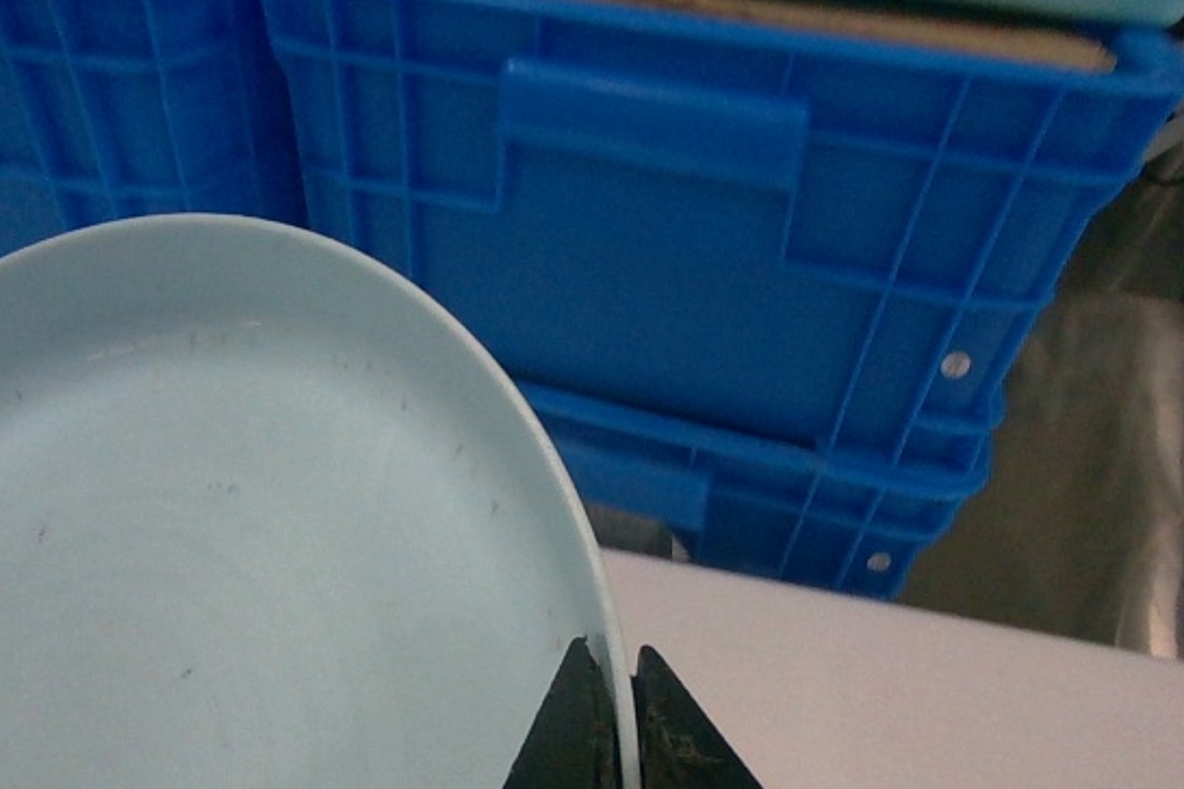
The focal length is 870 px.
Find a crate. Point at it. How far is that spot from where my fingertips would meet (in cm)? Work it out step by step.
Where the fingertips would meet: pixel (604, 670), depth ≈ 10.1 cm
Crate: pixel (788, 237), depth ≈ 31.1 cm
Ahead = object depth - fingertip depth = 31.1 - 10.1 = 21.0 cm
Right of the fingertips ≈ 8.4 cm
Down from the fingertips ≈ -10.8 cm
Distance = √(ahead² + right² + down²) = √(21.0² + 8.4² + (-10.8)²) = 25.1 cm
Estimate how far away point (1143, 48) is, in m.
0.289
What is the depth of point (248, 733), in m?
0.118
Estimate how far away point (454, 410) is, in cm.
12.1
